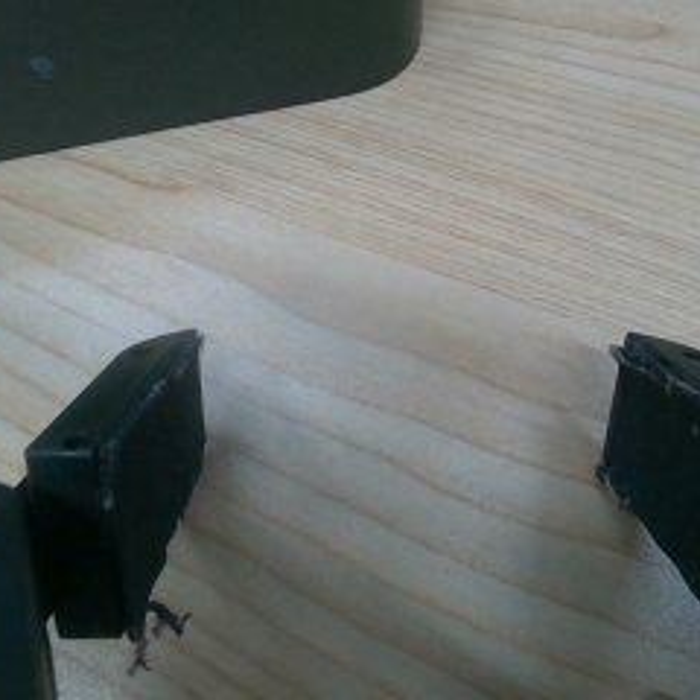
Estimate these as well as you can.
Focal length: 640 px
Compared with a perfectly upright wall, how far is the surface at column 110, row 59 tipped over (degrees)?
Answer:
1
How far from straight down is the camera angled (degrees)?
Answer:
29
